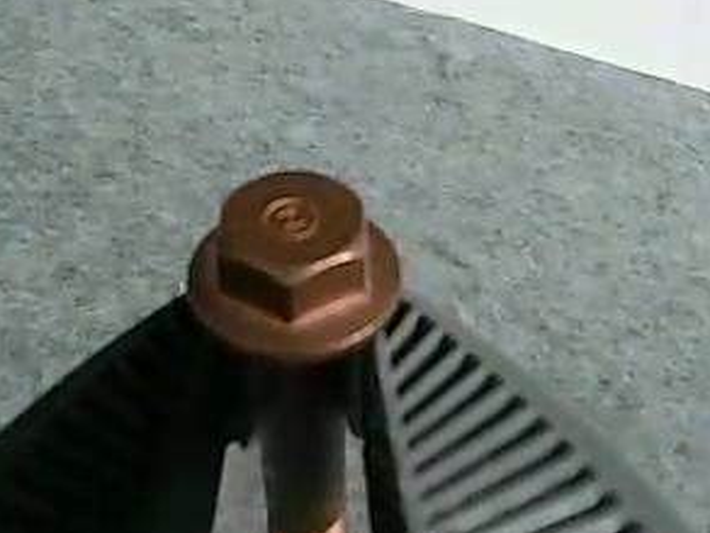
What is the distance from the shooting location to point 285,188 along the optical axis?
11.2cm

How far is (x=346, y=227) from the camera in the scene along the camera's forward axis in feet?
0.35

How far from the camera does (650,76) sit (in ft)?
1.64

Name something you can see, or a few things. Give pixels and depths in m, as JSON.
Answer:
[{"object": "copper bolt", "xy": [292, 268], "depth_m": 0.104}]

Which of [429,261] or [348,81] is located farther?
[348,81]

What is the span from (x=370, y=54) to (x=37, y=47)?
0.13 m

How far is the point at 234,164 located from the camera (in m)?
0.35

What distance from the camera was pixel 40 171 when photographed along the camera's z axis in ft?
1.02

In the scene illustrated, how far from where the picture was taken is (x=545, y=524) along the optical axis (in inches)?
3.41

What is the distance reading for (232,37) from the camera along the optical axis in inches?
15.83

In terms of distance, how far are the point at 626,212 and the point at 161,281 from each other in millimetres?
189

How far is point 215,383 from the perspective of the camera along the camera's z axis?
0.11m

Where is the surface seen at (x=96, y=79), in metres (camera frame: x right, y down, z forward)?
(-0.085, -0.061, 0.354)

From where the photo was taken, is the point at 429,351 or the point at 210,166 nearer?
the point at 429,351

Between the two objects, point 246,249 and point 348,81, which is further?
point 348,81

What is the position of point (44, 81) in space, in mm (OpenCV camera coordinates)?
(-99, -59, 344)
